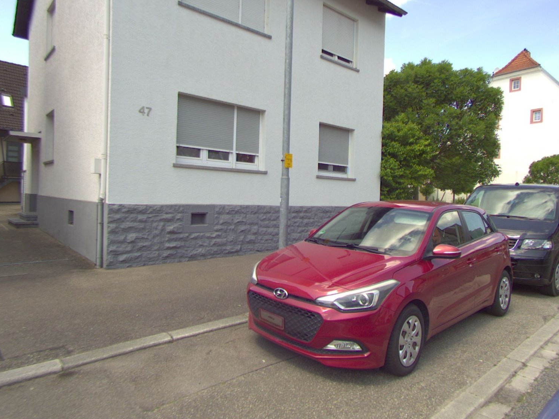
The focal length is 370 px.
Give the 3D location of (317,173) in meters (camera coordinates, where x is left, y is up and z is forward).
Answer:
(-0.98, 0.91, 9.73)

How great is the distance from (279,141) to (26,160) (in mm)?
9673

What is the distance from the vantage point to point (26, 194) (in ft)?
41.5

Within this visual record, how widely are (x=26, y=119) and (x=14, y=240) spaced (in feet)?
19.8

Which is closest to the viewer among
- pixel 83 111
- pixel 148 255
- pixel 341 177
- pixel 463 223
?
pixel 463 223

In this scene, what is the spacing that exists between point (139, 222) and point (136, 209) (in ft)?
0.81

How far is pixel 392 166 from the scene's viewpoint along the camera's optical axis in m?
11.5

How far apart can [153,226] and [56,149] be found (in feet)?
15.0

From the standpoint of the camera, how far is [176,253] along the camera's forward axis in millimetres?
7242

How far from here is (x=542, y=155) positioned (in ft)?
107

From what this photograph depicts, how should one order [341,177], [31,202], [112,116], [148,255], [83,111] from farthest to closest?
[31,202]
[341,177]
[83,111]
[148,255]
[112,116]

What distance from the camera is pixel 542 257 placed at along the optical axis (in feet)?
19.4

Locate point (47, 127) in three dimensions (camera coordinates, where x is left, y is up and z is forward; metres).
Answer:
(6.65, 2.26, 10.60)

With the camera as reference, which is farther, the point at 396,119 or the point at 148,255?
the point at 396,119

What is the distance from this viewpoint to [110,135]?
6.42 meters

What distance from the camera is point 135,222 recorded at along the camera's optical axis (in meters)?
6.71

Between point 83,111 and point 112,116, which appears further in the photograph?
point 83,111

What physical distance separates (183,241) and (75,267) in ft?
6.24

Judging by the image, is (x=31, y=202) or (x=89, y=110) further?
(x=31, y=202)

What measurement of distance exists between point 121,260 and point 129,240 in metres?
0.37

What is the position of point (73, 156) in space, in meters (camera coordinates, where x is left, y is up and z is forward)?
(4.58, 1.13, 8.22)

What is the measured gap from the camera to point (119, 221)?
656 cm

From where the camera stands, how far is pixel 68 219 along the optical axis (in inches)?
330
